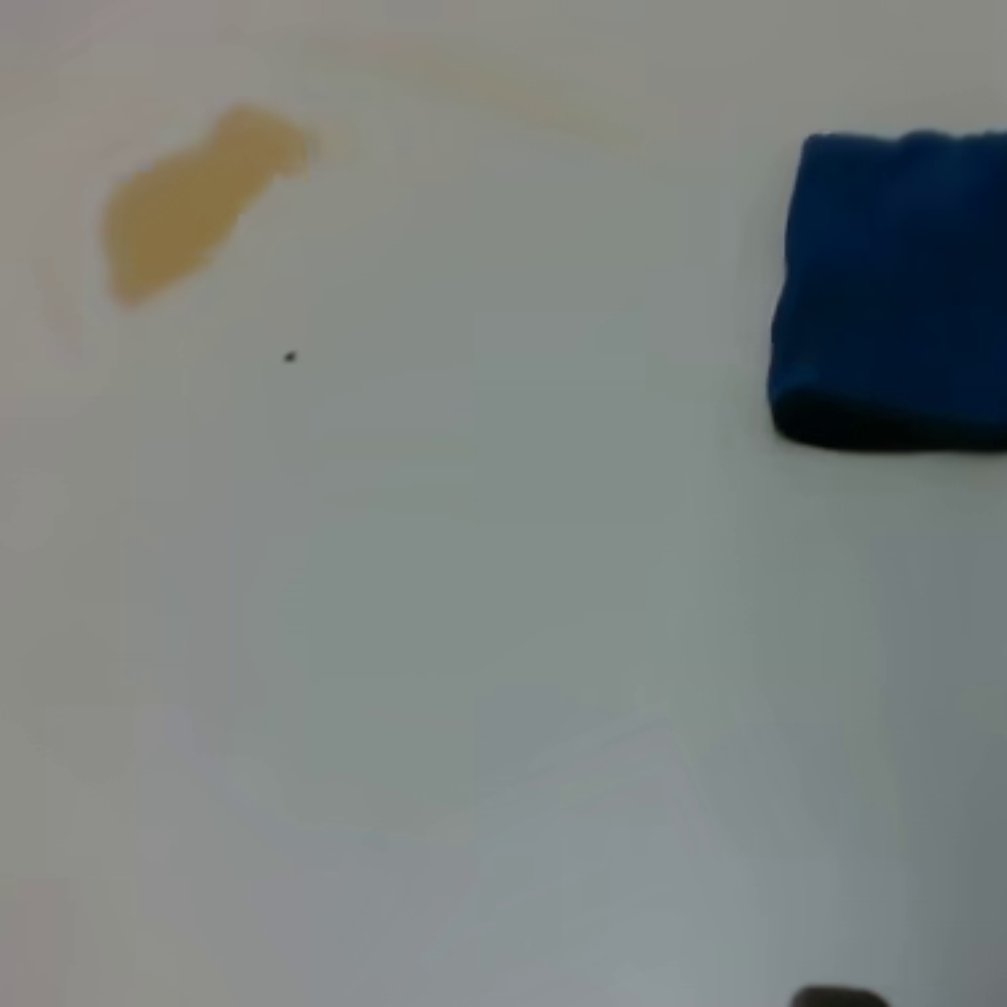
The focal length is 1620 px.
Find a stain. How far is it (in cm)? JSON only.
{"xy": [199, 202], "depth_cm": 58.2}
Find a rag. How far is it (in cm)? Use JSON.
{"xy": [949, 282], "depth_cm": 54.1}
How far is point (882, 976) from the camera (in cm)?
49.2
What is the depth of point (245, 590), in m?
0.540
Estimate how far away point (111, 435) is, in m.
0.559
